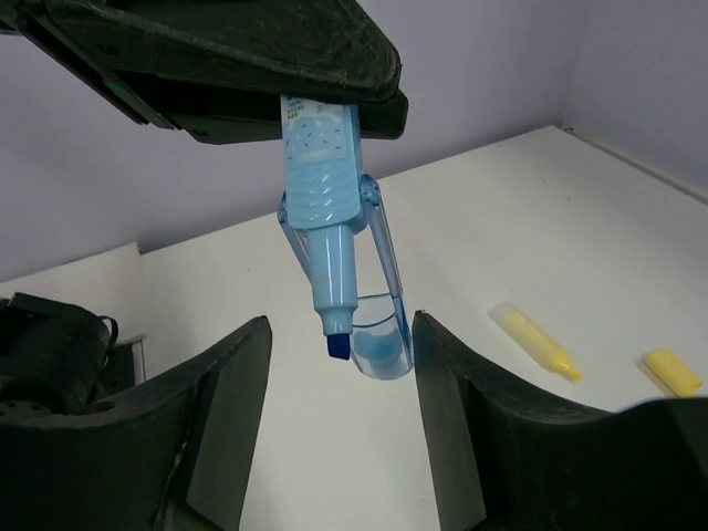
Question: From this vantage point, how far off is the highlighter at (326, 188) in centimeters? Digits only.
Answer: 10.6

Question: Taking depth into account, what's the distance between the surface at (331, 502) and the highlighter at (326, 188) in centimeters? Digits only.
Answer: 29.7

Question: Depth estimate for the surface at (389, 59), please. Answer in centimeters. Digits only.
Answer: 10.8

